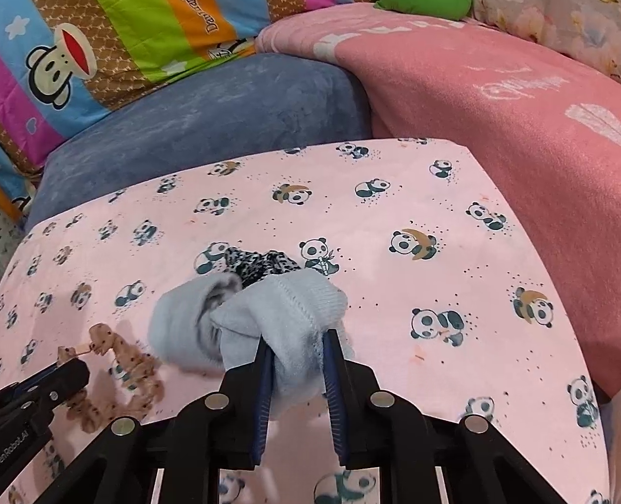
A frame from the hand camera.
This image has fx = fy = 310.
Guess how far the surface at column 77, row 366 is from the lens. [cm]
Maybe 13.5 centimeters.
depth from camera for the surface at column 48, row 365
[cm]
Looks like 18.7 centimeters.
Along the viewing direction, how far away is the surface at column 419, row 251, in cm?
About 21.2 centimeters from the camera.
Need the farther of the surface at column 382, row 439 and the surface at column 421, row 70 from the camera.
The surface at column 421, row 70.
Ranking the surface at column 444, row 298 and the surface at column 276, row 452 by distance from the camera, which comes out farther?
The farther one is the surface at column 444, row 298.
